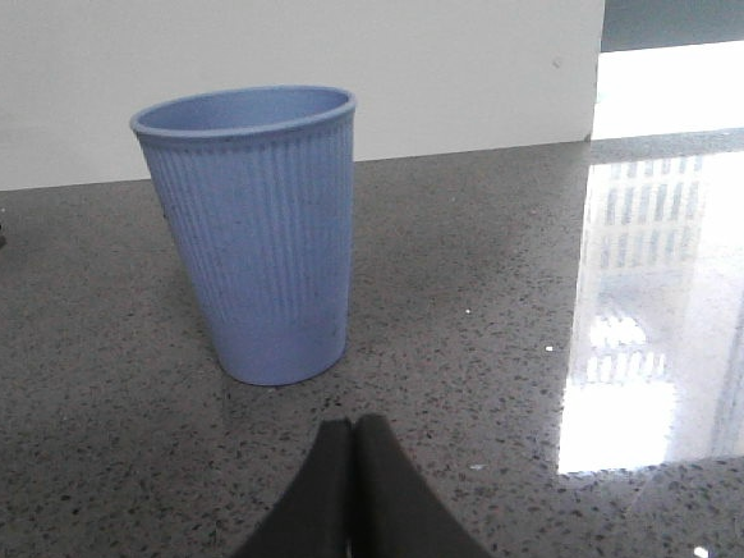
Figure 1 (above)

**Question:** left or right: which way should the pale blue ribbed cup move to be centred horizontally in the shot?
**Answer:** Right.

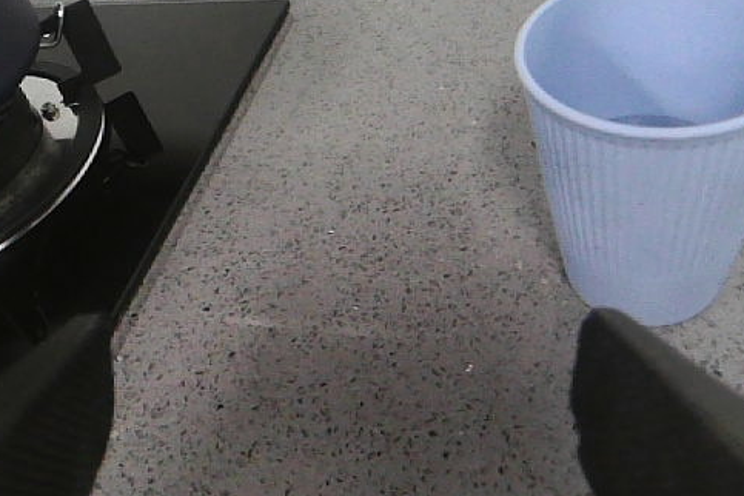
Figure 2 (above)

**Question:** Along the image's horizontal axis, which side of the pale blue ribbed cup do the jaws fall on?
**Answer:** Left.

